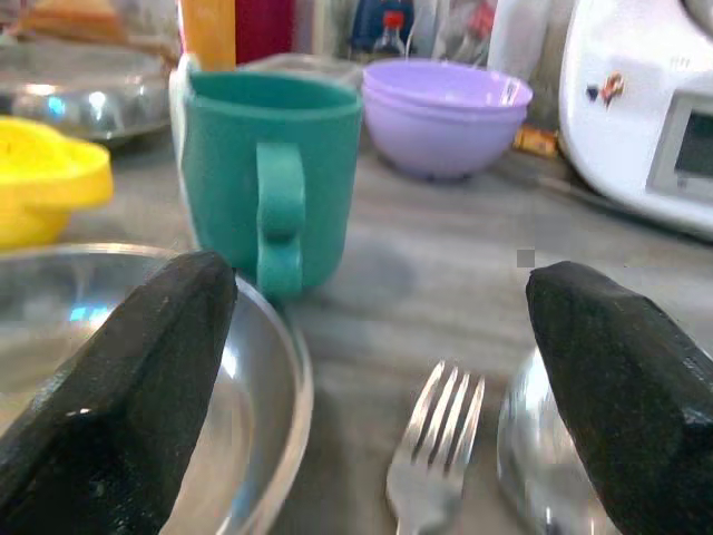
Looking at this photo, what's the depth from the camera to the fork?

14.4cm

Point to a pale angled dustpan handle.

This photo doesn't show any pale angled dustpan handle.

